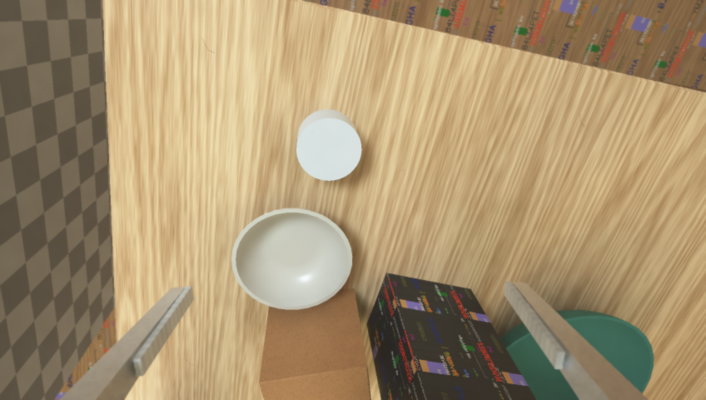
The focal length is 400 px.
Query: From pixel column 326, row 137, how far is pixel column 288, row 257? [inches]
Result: 4.4 inches
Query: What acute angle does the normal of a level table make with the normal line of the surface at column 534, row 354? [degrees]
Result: 0 degrees
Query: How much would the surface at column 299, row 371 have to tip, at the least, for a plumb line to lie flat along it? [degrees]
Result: 0 degrees
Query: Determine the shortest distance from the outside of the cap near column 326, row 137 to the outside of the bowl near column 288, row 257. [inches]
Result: 1.0 inches
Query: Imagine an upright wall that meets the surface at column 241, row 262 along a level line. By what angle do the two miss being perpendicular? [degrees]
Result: 65 degrees
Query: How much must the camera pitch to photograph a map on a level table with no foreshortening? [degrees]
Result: 26 degrees
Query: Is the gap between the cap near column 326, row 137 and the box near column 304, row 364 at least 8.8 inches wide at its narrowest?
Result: no
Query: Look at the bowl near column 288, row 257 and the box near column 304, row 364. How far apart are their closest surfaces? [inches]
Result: 0.3 inches
